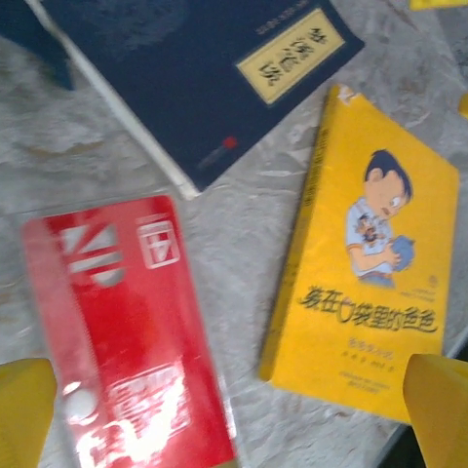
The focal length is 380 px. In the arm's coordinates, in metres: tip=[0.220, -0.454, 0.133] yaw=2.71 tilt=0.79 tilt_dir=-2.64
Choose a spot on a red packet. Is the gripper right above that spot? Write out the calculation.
Red packet: at (107, 267)
Going straight down, the gripper lands at: (115, 339)
Error right in the picture ≈ -0.005 m
Error up in the picture ≈ 0.034 m
Picture right, in the arm's axes = (cos(yaw), sin(yaw)) = (cos(2.71), sin(2.71)) = (-0.908, 0.418)
Picture up, in the arm's axes = (-sin(yaw), cos(yaw)) = (-0.418, -0.908)
Move = error right * picture right + error up * picture up = -0.005 * (-0.908, 0.418) + 0.034 * (-0.418, -0.908) = (-0.010, -0.033) m
Target = tip + move = (0.220, -0.454) + (-0.010, -0.033) = (0.210, -0.487) m
Distance to move = sqrt((-0.010)^2 + (-0.033)^2) = 0.034 m
Lined up (within 0.02 m)? 0.034 >= 0.02, so no
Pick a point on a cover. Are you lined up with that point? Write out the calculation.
Cover: at (361, 304)
Going straight down, the gripper lands at: (115, 339)
Error right in the picture ≈ 0.161 m
Error up in the picture ≈ 0.015 m
Picture right, in the arm's axes = (cos(yaw), sin(yaw)) = (cos(2.71), sin(2.71)) = (-0.908, 0.418)
Picture up, in the arm's axes = (-sin(yaw), cos(yaw)) = (-0.418, -0.908)
Move = error right * picture right + error up * picture up = 0.161 * (-0.908, 0.418) + 0.015 * (-0.418, -0.908) = (-0.152, 0.054) m
Target = tip + move = (0.220, -0.454) + (-0.152, 0.054) = (0.068, -0.400) m
Distance to move = sqrt((-0.152)^2 + 0.054^2) = 0.161 m
Lined up (within 0.02 m)? 0.161 >= 0.02, so no
